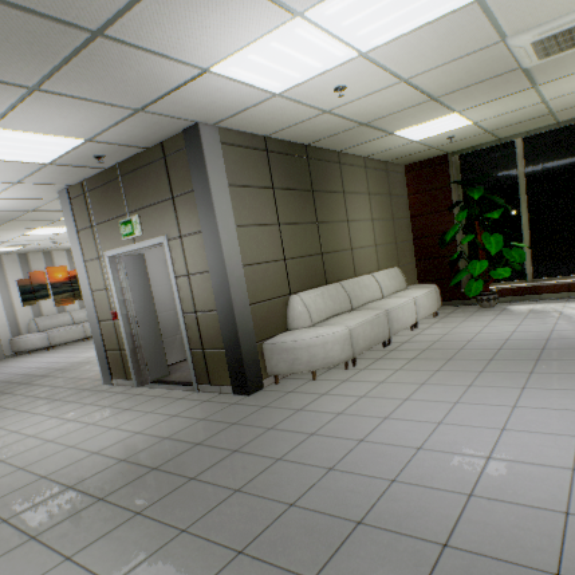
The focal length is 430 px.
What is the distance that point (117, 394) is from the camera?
6.51 metres

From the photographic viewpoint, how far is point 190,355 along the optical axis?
5.84 m

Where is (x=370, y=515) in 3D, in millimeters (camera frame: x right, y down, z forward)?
(501, 1376, 2447)

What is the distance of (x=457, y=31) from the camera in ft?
13.0

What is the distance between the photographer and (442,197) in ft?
31.7

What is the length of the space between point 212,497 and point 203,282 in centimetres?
306

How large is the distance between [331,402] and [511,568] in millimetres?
2747

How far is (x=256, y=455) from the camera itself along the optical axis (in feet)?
11.6

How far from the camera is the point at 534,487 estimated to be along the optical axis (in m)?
2.46

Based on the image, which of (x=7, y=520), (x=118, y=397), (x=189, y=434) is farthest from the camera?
(x=118, y=397)

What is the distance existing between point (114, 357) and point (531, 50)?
688 cm

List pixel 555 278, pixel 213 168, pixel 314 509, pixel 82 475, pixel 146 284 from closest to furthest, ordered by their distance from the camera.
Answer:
pixel 314 509, pixel 82 475, pixel 213 168, pixel 146 284, pixel 555 278

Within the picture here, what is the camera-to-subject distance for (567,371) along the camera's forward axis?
431cm

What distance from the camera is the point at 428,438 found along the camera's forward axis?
10.9ft

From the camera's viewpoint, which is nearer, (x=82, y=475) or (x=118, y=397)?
(x=82, y=475)

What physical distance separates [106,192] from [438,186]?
6.83 meters

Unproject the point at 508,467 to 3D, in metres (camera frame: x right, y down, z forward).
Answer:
(1.47, 1.20, 2.73)

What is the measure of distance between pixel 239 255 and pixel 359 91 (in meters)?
2.30

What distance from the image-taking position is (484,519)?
2243 mm

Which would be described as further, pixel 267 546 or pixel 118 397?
pixel 118 397

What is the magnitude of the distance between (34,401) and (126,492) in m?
4.76

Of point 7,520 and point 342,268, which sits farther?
point 342,268

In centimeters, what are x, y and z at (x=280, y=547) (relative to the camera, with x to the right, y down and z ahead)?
(-4, 147, 229)
